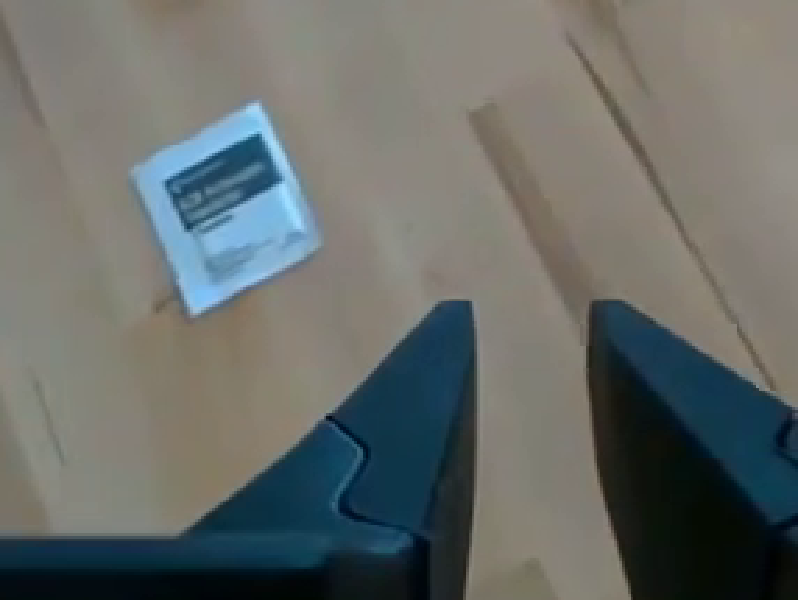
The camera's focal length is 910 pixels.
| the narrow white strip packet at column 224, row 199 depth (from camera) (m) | 0.303 |
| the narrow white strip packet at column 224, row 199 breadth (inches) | 2.0 |
